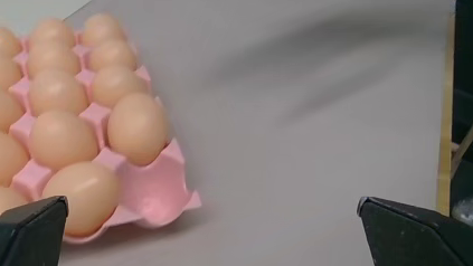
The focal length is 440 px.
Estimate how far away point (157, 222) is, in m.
0.255
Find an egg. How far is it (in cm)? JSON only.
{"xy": [88, 184], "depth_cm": 23.7}
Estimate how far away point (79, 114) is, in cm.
29.4
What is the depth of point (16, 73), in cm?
32.8
